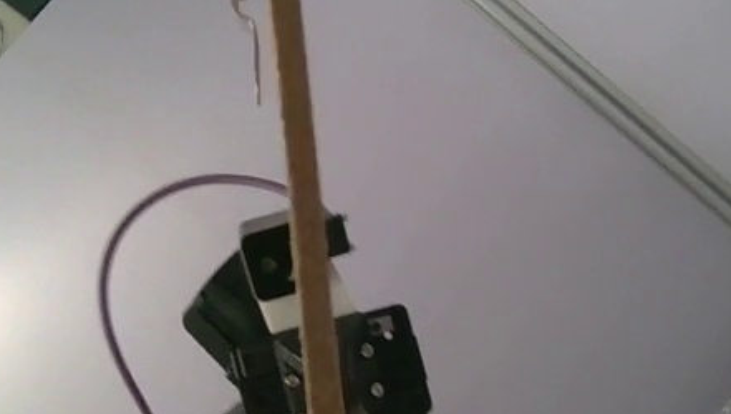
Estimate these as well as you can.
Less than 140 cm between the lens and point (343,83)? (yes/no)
Yes.
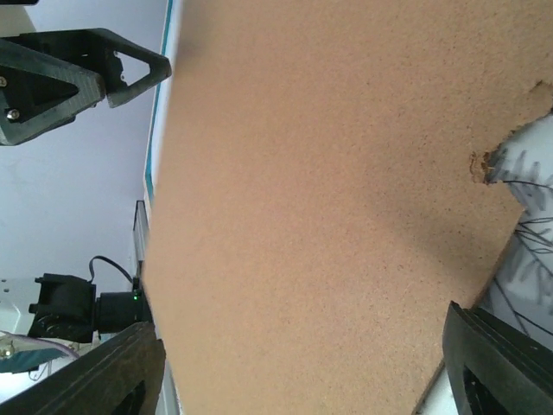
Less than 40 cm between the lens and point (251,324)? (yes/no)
Yes.
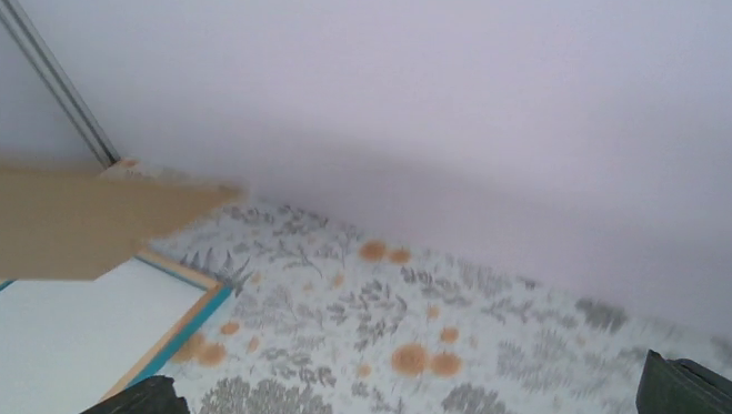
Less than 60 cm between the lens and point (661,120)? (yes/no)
Yes.
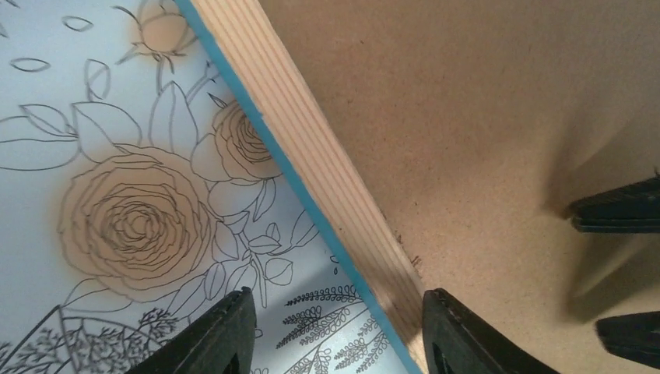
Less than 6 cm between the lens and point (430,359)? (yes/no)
No.
